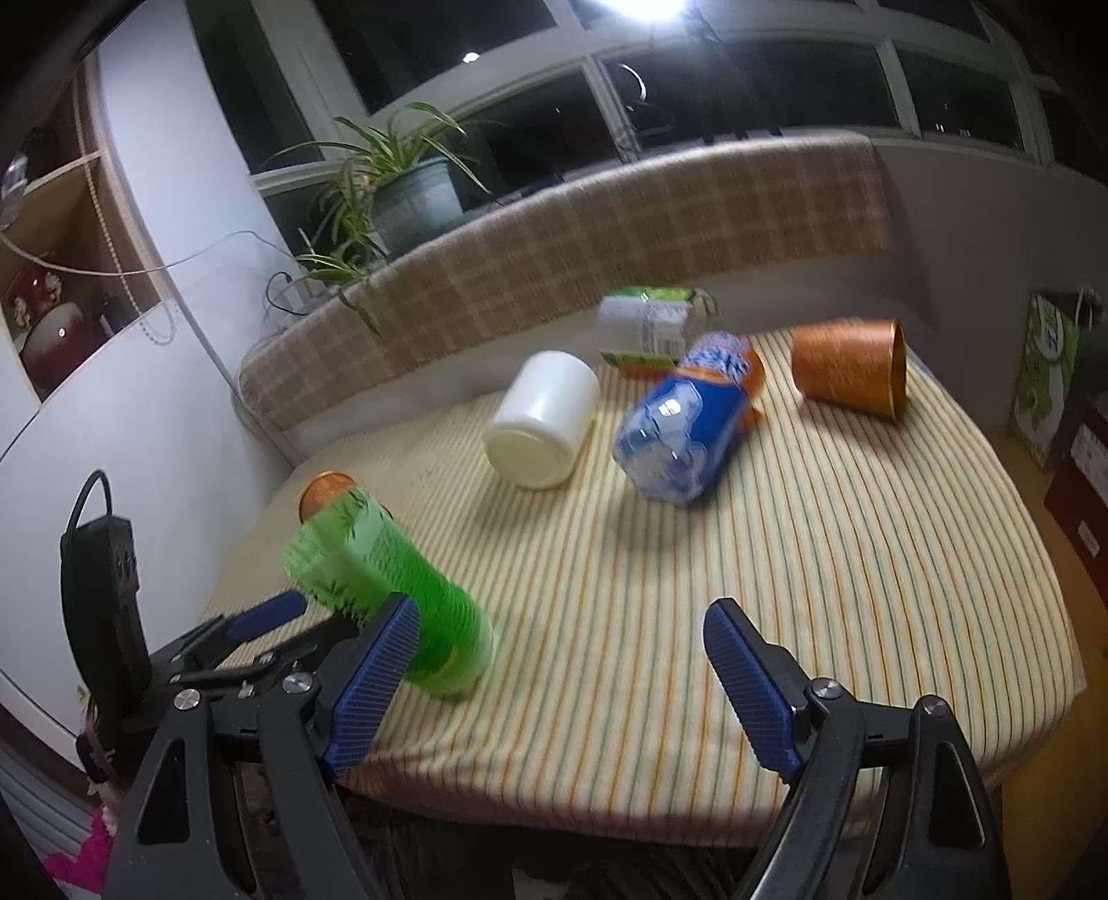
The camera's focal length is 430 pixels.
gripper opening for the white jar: 7 centimetres
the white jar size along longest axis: 12 centimetres
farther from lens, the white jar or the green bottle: The white jar
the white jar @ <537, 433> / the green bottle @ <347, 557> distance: 17 centimetres
